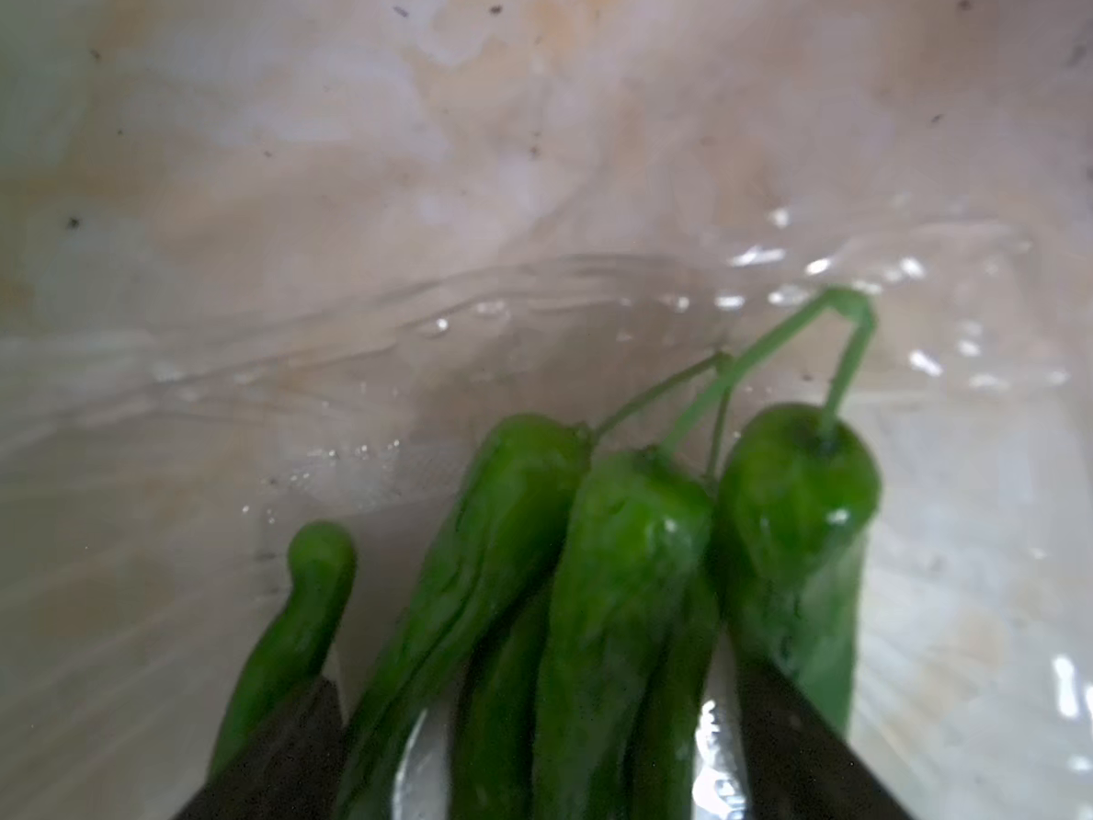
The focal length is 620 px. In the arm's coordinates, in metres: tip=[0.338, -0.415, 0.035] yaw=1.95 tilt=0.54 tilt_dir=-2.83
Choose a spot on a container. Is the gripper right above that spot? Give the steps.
Container: pixel (83, 484)
Going straight down, the gripper lands at: (532, 707)
Error right in the picture ≈ -0.082 m
Error up in the picture ≈ 0.029 m
Picture right, in the arm's axes = (cos(yaw), sin(yaw)) = (cos(1.95), sin(1.95)) = (-0.370, 0.929)
Picture up, in the arm's axes = (-sin(yaw), cos(yaw)) = (-0.929, -0.370)
Move = error right × picture right + error up × picture up = -0.082 × (-0.370, 0.929) + 0.029 × (-0.929, -0.370) = (0.003, -0.087) m
Target = tip + move = (0.338, -0.415) + (0.003, -0.087) = (0.341, -0.502) m
Length of the move = √(0.003² + (-0.087)²) = 0.087 m
Lined up (within 0.02 m)? 0.087 ≥ 0.02, so no
